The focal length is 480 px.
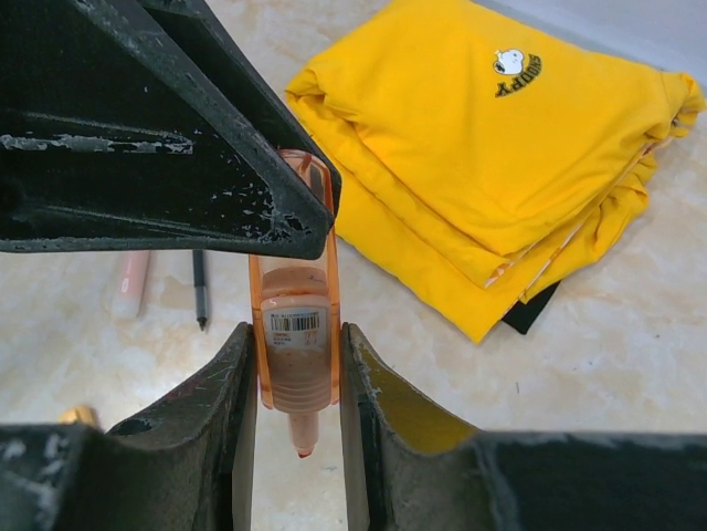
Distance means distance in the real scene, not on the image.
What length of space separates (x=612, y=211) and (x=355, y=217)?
201 millimetres

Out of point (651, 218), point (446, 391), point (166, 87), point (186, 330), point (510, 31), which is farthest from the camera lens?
point (510, 31)

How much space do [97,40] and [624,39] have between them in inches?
22.53

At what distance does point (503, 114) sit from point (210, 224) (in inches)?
14.14

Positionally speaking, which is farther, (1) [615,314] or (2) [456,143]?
(2) [456,143]

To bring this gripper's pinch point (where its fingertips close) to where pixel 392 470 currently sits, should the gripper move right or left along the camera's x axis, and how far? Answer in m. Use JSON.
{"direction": "right", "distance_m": 0.020}

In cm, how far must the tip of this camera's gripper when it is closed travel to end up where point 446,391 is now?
22.9

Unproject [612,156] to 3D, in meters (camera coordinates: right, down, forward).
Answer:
(0.191, -0.081, 0.368)

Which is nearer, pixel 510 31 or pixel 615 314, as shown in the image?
pixel 615 314

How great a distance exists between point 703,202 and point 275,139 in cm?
42.7

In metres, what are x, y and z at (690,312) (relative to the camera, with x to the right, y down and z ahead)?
(0.249, 0.035, 0.370)

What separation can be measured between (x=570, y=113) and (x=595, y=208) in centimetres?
8.0

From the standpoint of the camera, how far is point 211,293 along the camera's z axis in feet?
1.30

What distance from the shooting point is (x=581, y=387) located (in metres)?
0.35

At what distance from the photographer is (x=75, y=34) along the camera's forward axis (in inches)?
3.19

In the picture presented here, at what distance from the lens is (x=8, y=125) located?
0.09m

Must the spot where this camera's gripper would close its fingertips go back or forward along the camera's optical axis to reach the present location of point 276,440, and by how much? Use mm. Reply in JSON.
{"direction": "forward", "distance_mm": 191}

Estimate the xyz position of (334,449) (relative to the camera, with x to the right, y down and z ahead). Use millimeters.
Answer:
(-14, 129, 335)

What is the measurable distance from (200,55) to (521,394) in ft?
1.04

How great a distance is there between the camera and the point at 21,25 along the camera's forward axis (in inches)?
3.17

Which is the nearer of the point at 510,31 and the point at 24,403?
the point at 24,403

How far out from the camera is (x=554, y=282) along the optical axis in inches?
14.93

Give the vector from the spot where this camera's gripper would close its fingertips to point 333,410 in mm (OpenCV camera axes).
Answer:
(0, 85, 201)

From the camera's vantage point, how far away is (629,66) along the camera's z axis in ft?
1.37

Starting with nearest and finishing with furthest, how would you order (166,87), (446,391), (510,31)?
1. (166,87)
2. (446,391)
3. (510,31)

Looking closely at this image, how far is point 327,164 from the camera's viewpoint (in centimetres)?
12.3

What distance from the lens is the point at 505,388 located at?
0.35 m
